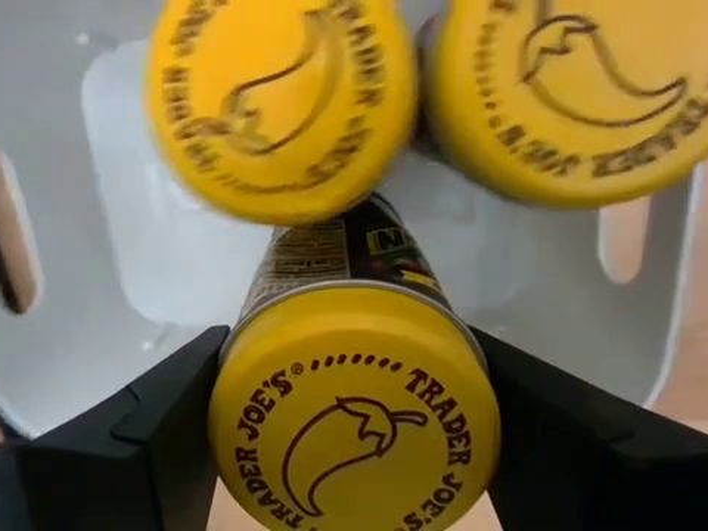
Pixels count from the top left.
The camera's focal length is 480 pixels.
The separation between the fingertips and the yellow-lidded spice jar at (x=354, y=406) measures 0.037 m.
